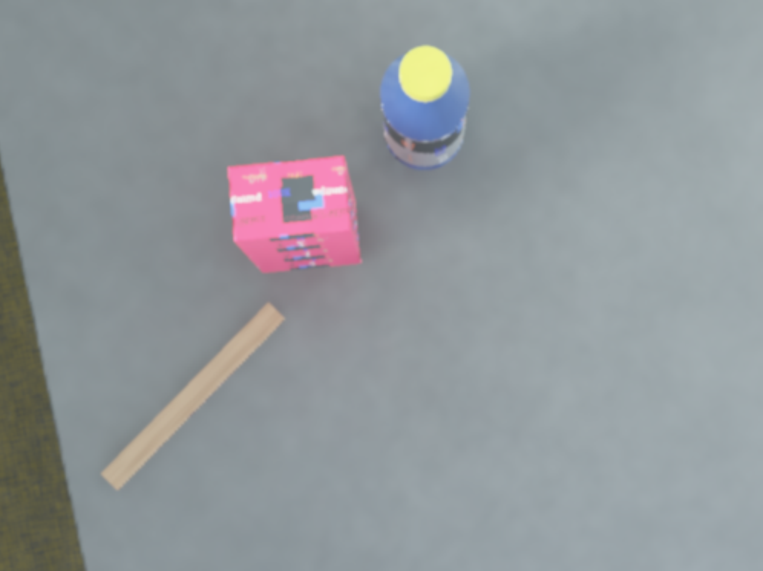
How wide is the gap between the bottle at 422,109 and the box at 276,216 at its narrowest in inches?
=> 1.6 inches.
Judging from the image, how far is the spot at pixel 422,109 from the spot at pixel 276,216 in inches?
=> 4.4 inches.
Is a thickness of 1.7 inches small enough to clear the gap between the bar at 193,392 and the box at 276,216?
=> No.
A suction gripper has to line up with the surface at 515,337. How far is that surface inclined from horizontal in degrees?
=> 0 deg.
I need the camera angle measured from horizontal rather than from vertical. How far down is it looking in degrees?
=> 84 deg.
